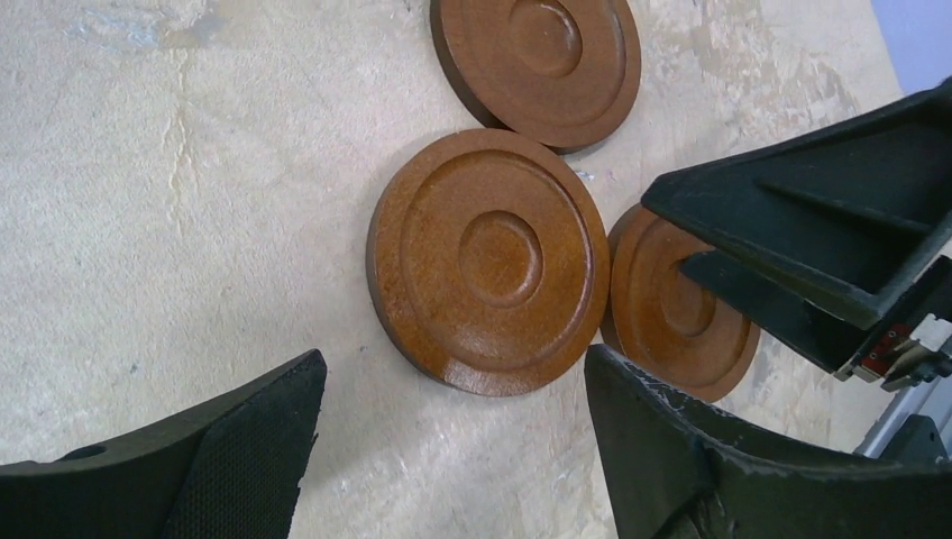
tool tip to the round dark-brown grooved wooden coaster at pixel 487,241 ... 7 centimeters
